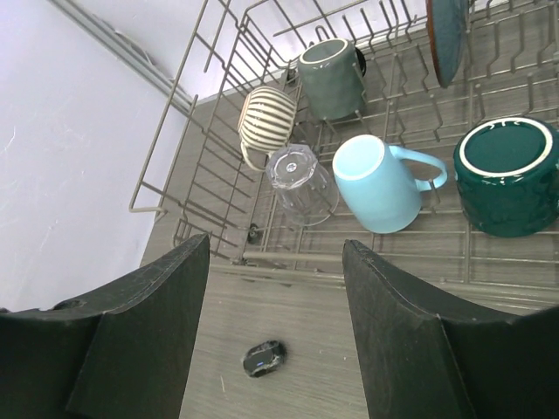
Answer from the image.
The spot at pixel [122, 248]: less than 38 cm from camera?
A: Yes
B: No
B

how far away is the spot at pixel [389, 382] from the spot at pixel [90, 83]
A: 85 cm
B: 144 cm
A

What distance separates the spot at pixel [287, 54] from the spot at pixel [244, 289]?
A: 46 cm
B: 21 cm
A

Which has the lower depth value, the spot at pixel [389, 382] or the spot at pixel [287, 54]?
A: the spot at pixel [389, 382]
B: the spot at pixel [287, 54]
A

